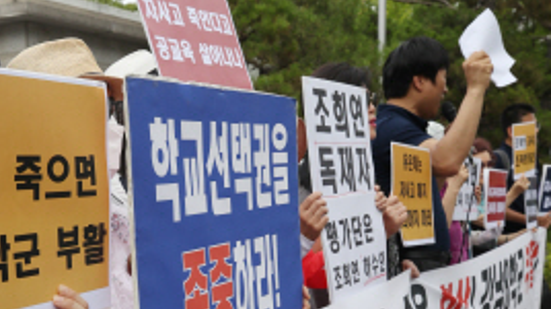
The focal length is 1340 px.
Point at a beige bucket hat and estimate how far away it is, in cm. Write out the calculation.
Position in the image: (64, 62)
Edge pixels: (17, 54), (122, 79)
Apparent size = sqrt((122 - 17)^2 + (79 - 54)^2) = 108 px
Physical size ≈ 28.5 cm
Distance = focal length * physical size / apparent size = 1340 * 28.5 / 108 = 353.6 cm
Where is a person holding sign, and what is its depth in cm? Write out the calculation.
Position in the image: (412, 122)
Edge pixels: (424, 270), (428, 38)
Apparent size = sqrt((428 - 424)^2 + (270 - 38)^2) = 232 px
Physical size ≈ 76.0 cm
Distance = focal length * physical size / apparent size = 1340 * 76.0 / 232 = 439.0 cm
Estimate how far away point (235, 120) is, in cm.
277.7
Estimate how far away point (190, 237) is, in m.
2.612
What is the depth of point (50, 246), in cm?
232.1
